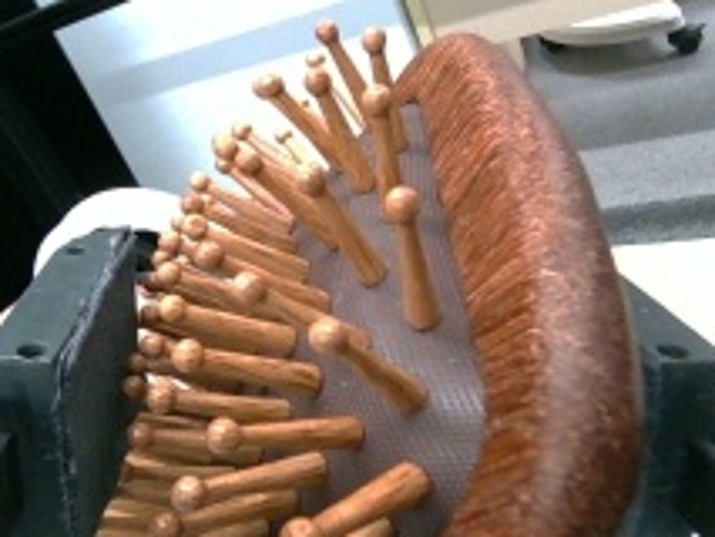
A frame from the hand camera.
Estimate the distance that separates the surface at (209,441) and the surface at (156,401). Answer in mm. Answer in JSON.
Answer: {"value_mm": 9}
Say the depth of the surface at (82,260). Answer in mm. Answer in JSON.
Answer: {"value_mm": 99}
need distance the surface at (572,31) to the surface at (82,260)
Answer in mm. Answer in JSON.
Answer: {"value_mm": 1776}
How far away from the viewer does the surface at (297,401) sit in mm? Answer in JSON.
Answer: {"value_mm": 98}
Between the surface at (572,31) and the surface at (156,401), which is at greater depth? Answer in JSON.
Answer: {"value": "surface at (572,31)"}
Depth reading at the surface at (226,488) in mm? Answer in JSON.
Answer: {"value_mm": 89}
How far from the camera would you say the surface at (518,233) is in mm? Answer in JSON.
Answer: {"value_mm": 78}
I need the actual distance from the surface at (297,401) to the surface at (518,233), not the on-screen one. Answer in mm. Answer in JSON.
Answer: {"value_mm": 38}
